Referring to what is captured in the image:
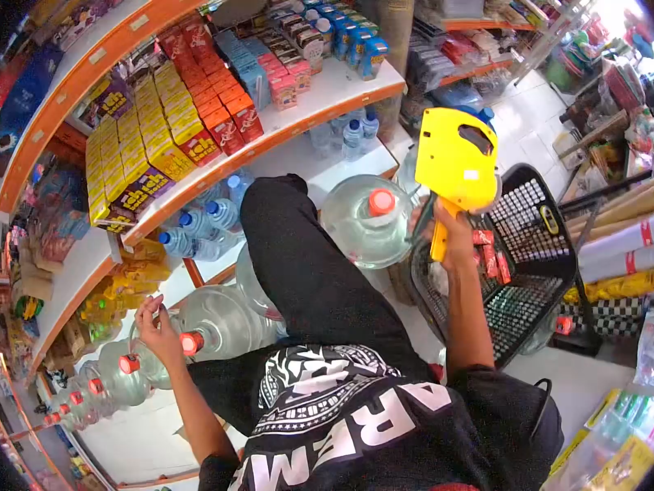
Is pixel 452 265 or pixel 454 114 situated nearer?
pixel 454 114

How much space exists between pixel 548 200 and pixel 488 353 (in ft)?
1.908

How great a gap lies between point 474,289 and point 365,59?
55.2 centimetres

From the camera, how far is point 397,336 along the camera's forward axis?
1.530ft

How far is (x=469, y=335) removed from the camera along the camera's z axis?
0.321 metres

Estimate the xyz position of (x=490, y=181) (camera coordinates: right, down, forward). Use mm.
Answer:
(236, -95, 298)

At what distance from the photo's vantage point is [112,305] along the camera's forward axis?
2.271ft

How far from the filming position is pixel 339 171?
961mm

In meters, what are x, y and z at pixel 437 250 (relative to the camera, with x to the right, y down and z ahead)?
(0.169, 0.007, 0.359)

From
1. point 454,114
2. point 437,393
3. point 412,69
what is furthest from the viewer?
point 412,69

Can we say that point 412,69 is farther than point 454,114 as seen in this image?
Yes

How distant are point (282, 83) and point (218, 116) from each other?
0.546 ft

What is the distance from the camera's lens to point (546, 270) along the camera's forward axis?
2.051 ft

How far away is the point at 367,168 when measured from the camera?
36.86 inches

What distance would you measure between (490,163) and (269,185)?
0.395m

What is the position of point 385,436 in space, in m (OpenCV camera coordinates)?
(0.049, 0.165, 0.166)

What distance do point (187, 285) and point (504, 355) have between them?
111.5 cm

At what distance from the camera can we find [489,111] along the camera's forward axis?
0.694 m

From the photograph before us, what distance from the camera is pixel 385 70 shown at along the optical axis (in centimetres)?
55.7

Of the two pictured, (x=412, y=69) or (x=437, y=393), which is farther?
(x=412, y=69)

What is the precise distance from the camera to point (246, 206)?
46.1 cm

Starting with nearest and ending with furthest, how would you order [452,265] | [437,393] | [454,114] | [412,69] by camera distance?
[437,393] < [454,114] < [452,265] < [412,69]

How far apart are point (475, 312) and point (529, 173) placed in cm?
55.6
